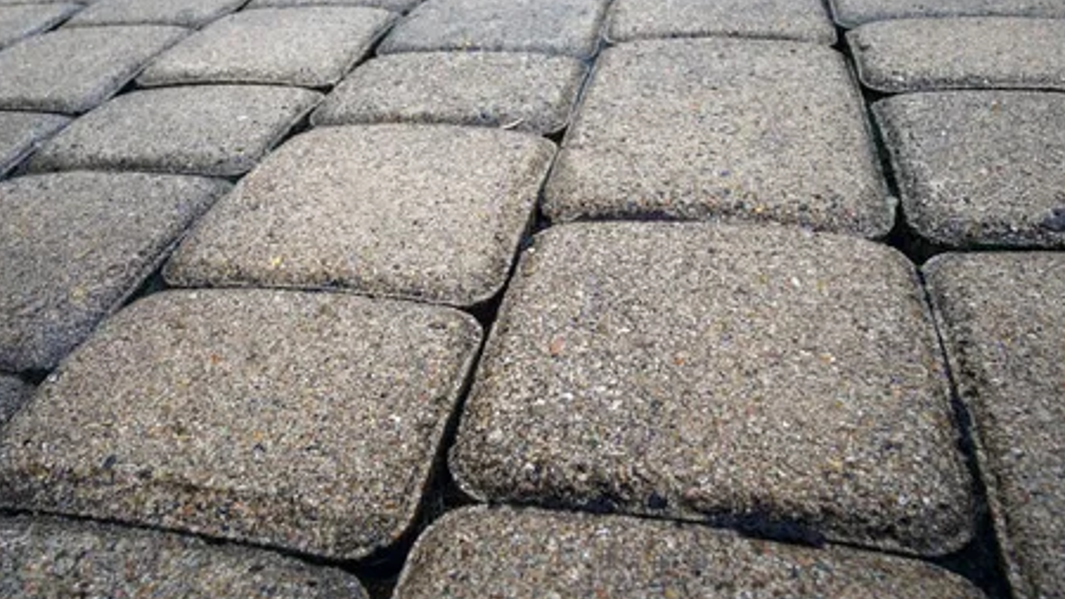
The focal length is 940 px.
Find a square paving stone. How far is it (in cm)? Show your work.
Position in the image: (720, 384)
Opposite edges: (483, 356), (952, 417)
Size in the image = √((952 − 483)² + (417 − 356)²) = 473 px
Actual size ≈ 12.0 cm
Distance from the camera = focal length × actual size / size in the image = 940 × 12.0 / 473 = 23.8 cm
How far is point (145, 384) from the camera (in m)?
0.26
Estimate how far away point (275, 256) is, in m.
0.30
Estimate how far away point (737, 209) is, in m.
0.30
